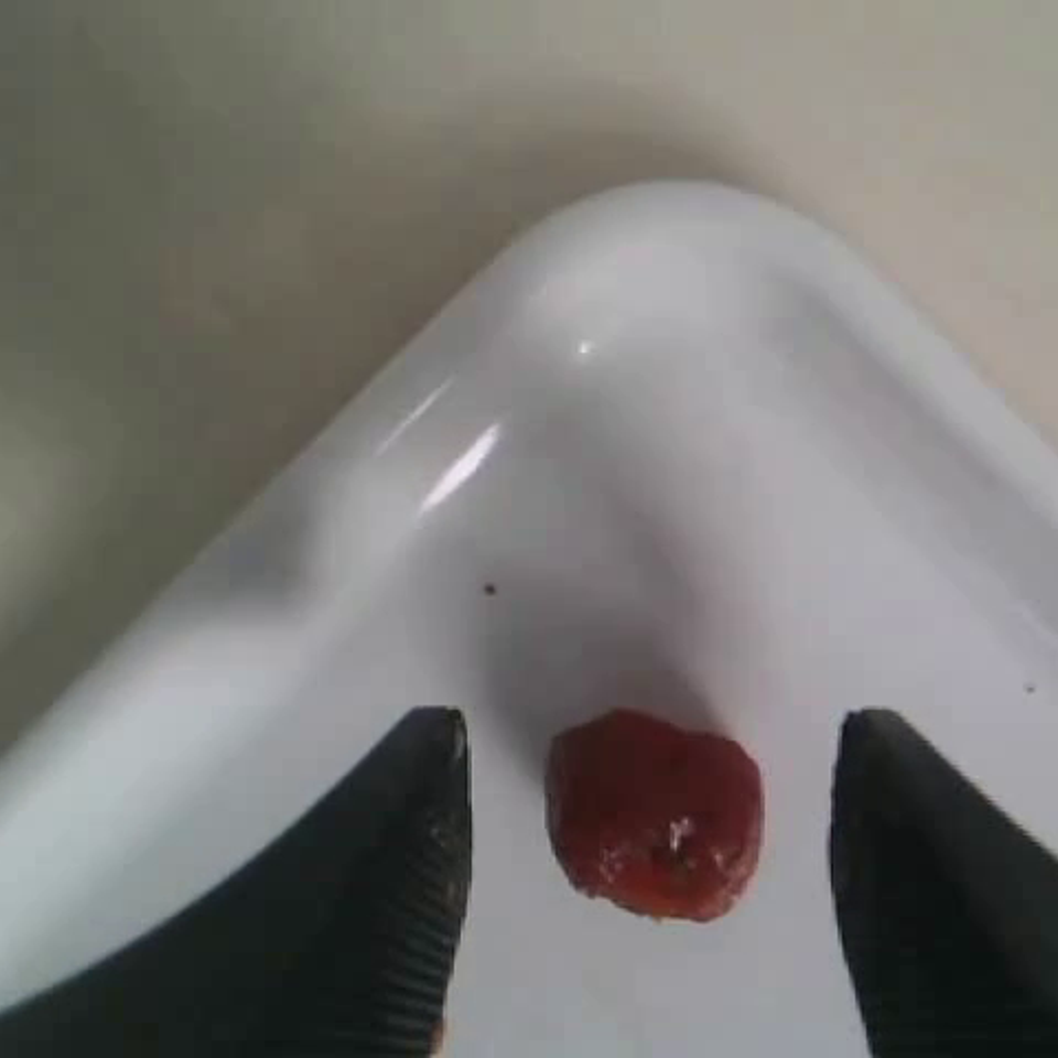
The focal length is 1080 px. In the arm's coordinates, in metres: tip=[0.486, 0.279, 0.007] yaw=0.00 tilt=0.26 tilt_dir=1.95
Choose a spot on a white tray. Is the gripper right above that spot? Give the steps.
White tray: pixel (732, 490)
Where the gripper would land: (650, 747)
Gap right in the image ≈ 0.009 m
Gap up in the image ≈ 0.029 m
Image right, in the arm's axes = (cos(yaw), sin(yaw)) = (cos(0.00), sin(0.00)) = (1.000, 0.000)
Image up, in the arm's axes = (-sin(yaw), cos(yaw)) = (0.000, 1.000)
Move = gap right × image right + gap up × image up = 0.009 × (1.000, 0.000) + 0.029 × (0.000, 1.000) = (0.009, 0.029) m
New position = tip + move = (0.486, 0.279) + (0.009, 0.029) = (0.495, 0.308) m
Distance to move = √(0.009² + 0.029²) = 0.030 m
Lined up (within 0.02 m)? 0.030 ≥ 0.02, so no
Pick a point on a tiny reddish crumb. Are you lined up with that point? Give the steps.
Tiny reddish crumb: pixel (655, 805)
Where the gripper would land: (650, 747)
Gap right in the image ≈ 0.001 m
Gap up in the image ≈ -0.006 m
Image right, in the arm's axes = (cos(yaw), sin(yaw)) = (cos(0.00), sin(0.00)) = (1.000, 0.000)
Image up, in the arm's axes = (-sin(yaw), cos(yaw)) = (0.000, 1.000)
Move = gap right × image right + gap up × image up = 0.001 × (1.000, 0.000) + (-0.006) × (0.000, 1.000) = (0.001, -0.006) m
New position = tip + move = (0.486, 0.279) + (0.001, -0.006) = (0.487, 0.273) m
Distance to move = √(0.001² + (-0.006)²) = 0.006 m
Lined up (within 0.02 m)? 0.006 < 0.02, so yes
